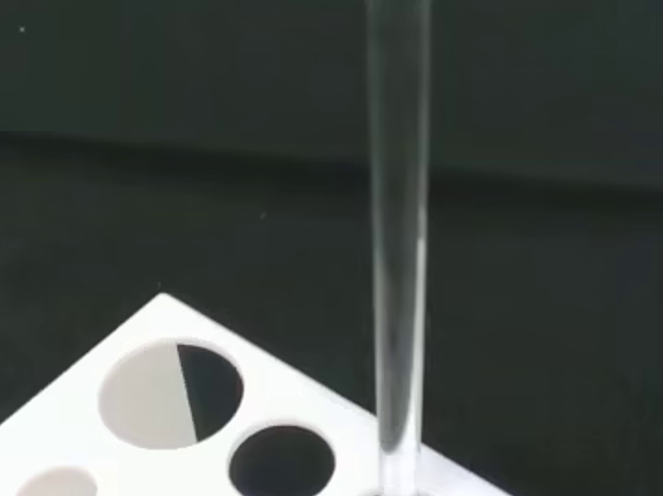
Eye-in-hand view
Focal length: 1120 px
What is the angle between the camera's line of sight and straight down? 46 degrees
